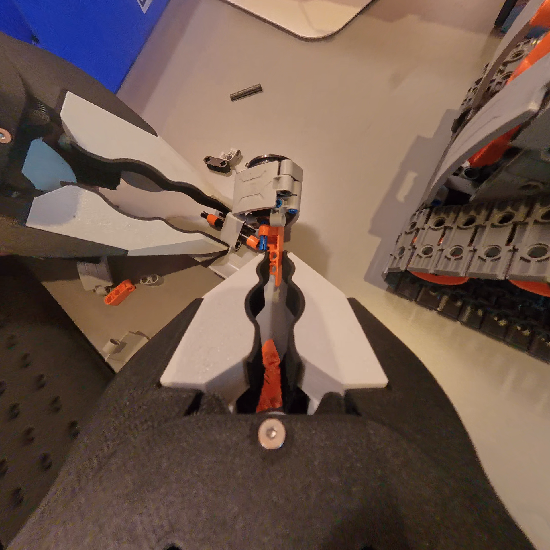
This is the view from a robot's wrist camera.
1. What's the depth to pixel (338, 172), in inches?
Roughly 7.2 inches.
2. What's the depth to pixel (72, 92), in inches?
Roughly 4.4 inches.
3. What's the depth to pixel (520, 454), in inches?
Roughly 4.7 inches.
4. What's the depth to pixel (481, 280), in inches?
Roughly 5.4 inches.
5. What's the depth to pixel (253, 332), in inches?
Roughly 3.1 inches.
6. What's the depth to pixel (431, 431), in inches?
Roughly 2.1 inches.
